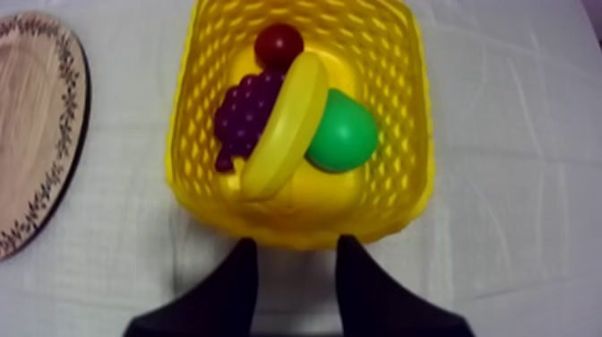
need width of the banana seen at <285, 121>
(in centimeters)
3.5 cm
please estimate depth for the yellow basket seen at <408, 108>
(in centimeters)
27.3 cm
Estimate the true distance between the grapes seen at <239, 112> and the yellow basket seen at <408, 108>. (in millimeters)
137 mm
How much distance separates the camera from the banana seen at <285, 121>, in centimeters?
25.4 cm
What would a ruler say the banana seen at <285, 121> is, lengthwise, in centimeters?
12.4 cm
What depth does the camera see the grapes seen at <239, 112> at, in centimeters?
27.6 cm
